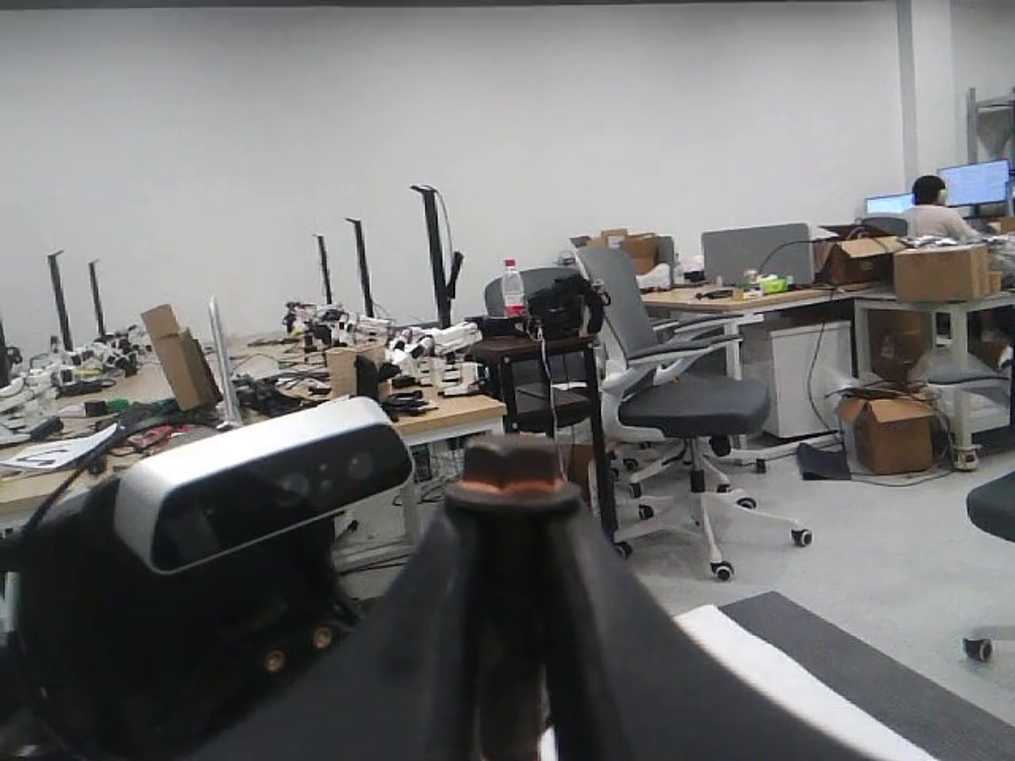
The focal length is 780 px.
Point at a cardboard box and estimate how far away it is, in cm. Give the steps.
Pixel: (847, 260)
Opposite edges: (855, 283), (861, 239)
Span in the image = √((861 - 855)² + (283 - 239)²) = 44 px
True span ≈ 20.7 cm
Distance = focal length · true span / span in the image = 780 · 20.7 / 44 = 367.0 cm
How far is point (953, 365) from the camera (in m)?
3.219
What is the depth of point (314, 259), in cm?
439.5
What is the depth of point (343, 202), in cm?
440.9
